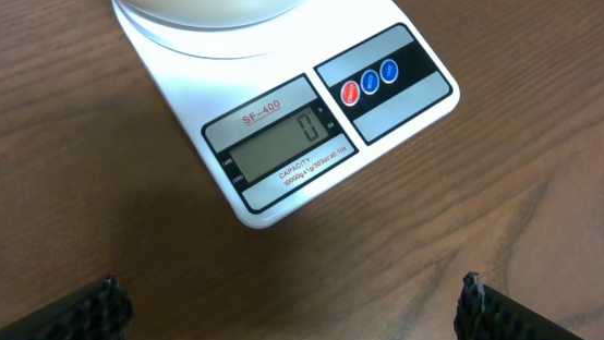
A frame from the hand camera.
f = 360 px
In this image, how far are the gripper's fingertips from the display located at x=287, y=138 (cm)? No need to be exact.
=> 11 centimeters.
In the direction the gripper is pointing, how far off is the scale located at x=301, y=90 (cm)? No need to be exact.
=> 13 centimeters.
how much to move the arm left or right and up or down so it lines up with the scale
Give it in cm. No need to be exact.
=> Right: 0 centimeters, then up: 3 centimeters.
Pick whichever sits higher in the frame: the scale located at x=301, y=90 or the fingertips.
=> The scale located at x=301, y=90.
